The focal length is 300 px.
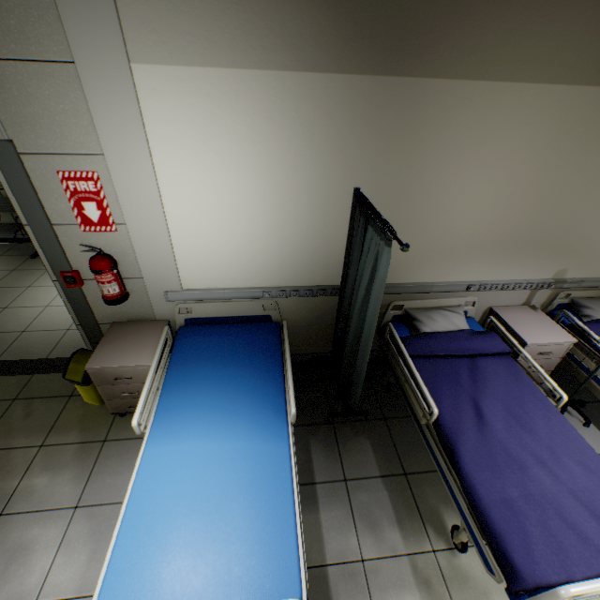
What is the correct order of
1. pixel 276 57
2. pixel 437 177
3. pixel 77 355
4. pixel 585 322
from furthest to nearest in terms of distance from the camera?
pixel 585 322 → pixel 77 355 → pixel 437 177 → pixel 276 57

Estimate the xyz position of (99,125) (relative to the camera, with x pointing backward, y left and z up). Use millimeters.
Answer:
(-1907, 1272, 1112)

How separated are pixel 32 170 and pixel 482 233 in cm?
353

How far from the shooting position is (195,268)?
2.60m

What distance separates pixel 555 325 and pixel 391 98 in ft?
8.79

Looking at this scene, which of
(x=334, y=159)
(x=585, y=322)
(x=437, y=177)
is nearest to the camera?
(x=334, y=159)

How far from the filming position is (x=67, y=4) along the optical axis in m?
1.58

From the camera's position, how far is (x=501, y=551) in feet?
5.24

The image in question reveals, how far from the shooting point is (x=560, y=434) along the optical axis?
2.10 metres

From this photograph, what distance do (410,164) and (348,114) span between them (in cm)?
61

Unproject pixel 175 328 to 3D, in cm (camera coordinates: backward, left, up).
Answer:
(-294, 122, -28)

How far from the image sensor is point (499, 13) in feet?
5.94

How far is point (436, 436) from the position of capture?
85.5 inches

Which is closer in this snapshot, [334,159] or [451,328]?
[334,159]

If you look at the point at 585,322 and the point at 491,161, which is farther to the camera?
the point at 585,322

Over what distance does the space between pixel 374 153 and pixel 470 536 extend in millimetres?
2589

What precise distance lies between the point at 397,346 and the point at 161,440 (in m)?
2.03

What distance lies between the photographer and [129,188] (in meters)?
2.15

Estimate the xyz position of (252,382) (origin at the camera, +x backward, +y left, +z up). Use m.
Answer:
(-2.41, 0.38, -0.66)

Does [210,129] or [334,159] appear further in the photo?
[334,159]

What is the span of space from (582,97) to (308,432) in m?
3.32

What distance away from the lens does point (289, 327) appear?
311 cm

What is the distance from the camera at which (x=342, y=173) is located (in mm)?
2264
